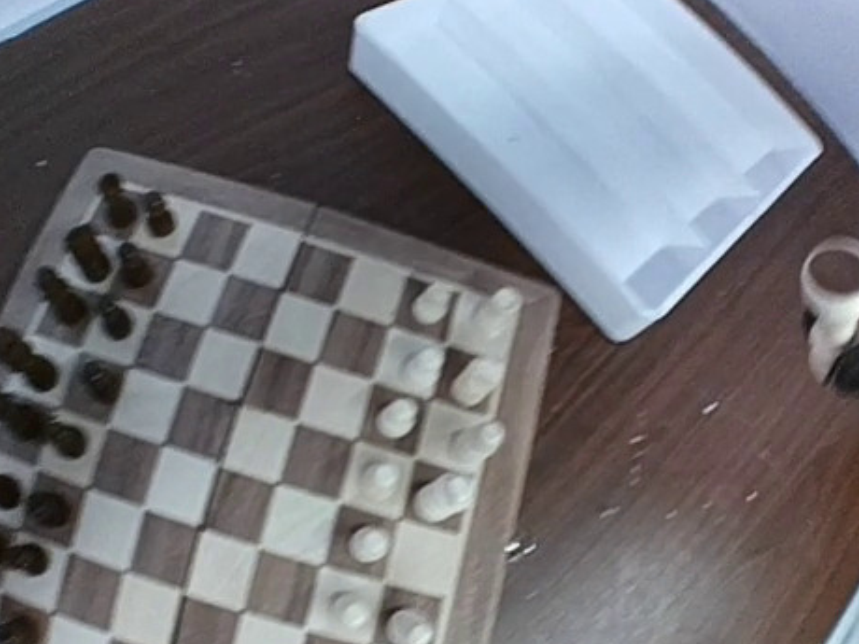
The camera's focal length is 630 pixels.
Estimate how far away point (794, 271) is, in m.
0.454
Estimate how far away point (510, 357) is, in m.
0.329
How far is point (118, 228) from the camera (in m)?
0.276
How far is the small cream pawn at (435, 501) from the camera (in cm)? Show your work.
Real span ≈ 3.0 cm
Opposite edges: (415, 512), (470, 484)
Span in the image = sqrt((470 - 415)^2 + (512 - 484)^2) = 62 px
Depth = focal length * real span / span in the image = 630 * 3.0 / 62 = 30.5 cm
